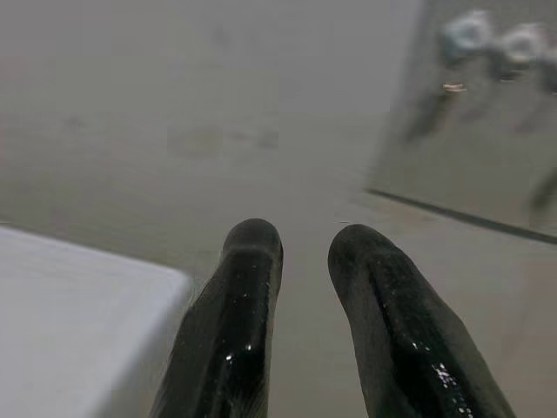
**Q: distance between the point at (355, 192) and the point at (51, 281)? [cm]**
33.1 cm

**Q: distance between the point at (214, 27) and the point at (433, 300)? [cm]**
43.5 cm

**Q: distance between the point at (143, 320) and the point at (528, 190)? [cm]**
42.8 cm

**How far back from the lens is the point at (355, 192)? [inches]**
17.2 in

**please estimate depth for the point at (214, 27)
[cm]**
41.8 cm

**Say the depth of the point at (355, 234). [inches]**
3.6 in

